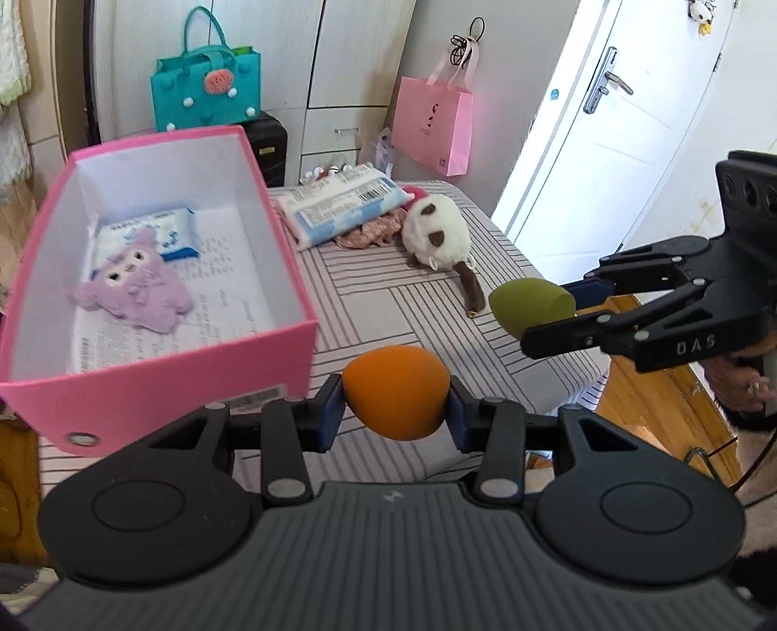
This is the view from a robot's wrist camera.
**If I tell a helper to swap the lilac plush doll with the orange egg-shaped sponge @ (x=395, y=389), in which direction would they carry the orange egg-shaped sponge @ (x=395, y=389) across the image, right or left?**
left

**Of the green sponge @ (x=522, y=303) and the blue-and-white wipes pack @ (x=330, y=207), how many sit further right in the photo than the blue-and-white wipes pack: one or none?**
one

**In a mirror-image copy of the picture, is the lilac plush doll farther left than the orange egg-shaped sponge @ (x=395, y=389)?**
no

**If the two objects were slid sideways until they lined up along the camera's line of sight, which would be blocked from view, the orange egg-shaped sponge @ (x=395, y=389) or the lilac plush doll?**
the lilac plush doll

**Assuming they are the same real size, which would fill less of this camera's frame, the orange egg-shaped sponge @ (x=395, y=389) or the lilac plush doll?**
the lilac plush doll

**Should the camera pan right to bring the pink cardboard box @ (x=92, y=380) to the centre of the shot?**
no

